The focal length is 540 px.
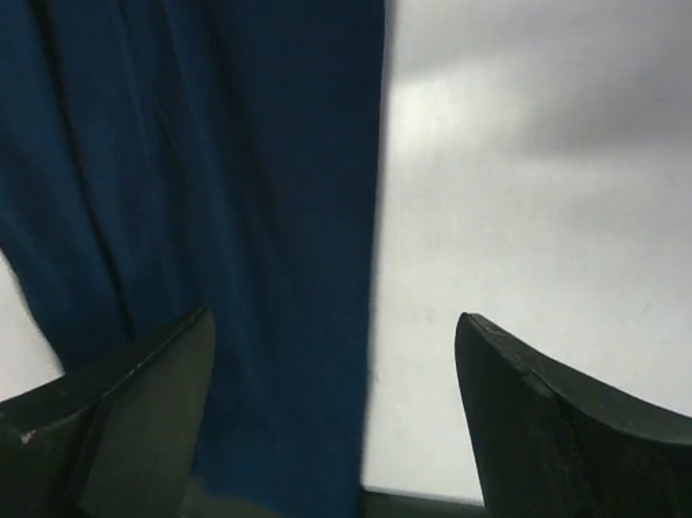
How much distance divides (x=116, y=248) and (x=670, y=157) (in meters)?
0.26

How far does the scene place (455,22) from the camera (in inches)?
6.63

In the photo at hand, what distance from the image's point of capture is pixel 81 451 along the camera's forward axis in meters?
0.07

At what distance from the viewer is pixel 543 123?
177mm

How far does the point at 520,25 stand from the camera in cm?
16.2

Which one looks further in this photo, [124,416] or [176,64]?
[176,64]

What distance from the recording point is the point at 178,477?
117 mm

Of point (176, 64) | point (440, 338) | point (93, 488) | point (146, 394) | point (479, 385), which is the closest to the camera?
point (93, 488)

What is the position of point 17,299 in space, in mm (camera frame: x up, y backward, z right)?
(-29, -381, -236)

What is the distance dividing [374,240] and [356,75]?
74 millimetres

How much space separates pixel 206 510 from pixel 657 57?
47.9 centimetres

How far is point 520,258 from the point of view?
0.21m

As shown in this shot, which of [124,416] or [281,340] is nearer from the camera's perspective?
[124,416]

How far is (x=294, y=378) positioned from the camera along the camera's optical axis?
0.30m

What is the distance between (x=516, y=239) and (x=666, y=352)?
7.5cm

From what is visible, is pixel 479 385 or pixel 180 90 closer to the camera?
pixel 479 385

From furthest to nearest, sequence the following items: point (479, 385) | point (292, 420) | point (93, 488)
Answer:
1. point (292, 420)
2. point (479, 385)
3. point (93, 488)

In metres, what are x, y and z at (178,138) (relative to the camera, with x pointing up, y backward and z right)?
(0.051, -0.224, -0.070)

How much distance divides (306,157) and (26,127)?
0.493 ft

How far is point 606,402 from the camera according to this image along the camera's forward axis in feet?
0.27

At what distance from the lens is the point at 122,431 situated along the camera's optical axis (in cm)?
8.7

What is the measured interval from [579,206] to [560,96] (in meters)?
0.04

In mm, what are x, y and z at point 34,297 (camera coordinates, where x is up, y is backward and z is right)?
(-26, -354, -207)
